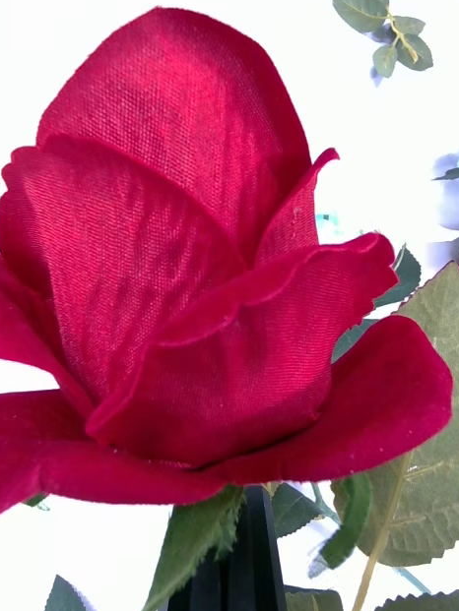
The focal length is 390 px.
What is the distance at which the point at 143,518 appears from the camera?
0.253 meters

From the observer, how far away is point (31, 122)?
0.289m

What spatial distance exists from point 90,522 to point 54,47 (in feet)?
1.176

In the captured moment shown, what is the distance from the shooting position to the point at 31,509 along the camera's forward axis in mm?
240

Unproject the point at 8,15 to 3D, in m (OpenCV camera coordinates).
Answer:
(-0.177, -0.234, 0.303)

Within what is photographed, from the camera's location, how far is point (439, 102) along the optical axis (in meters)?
0.391

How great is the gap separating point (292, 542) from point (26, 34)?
0.435m

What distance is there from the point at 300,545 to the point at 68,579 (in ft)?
0.498

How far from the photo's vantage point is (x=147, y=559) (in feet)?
0.816

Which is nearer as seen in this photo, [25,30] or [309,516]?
[309,516]

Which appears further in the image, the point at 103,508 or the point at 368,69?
the point at 368,69

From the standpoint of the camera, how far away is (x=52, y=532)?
240mm

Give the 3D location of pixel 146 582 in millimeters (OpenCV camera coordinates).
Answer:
(-53, 178, 246)

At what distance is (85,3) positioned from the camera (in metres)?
0.321

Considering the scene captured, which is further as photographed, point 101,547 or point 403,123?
point 403,123

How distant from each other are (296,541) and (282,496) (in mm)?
54

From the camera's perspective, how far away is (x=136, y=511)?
253 millimetres

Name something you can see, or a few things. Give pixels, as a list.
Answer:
- satiny red rose (188, 273)
